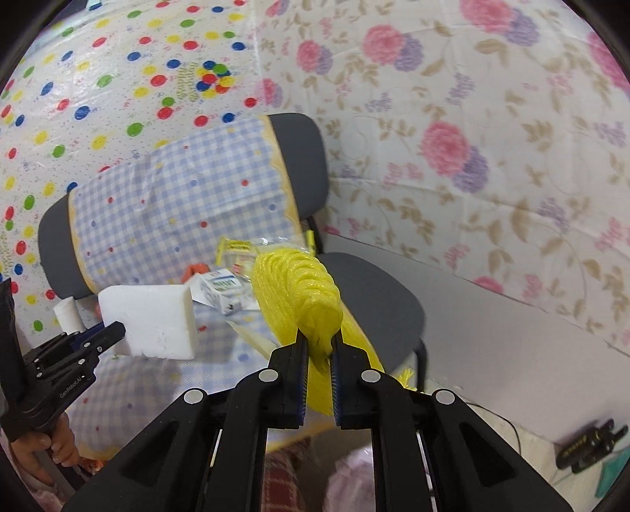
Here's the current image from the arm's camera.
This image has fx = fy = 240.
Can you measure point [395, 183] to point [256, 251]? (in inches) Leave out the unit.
13.7
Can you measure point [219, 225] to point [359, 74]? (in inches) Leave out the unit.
19.1
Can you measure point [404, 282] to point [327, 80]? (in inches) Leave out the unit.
23.2
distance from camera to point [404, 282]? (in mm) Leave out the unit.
624
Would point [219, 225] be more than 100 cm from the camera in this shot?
no
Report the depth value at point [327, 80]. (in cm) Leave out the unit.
50.4
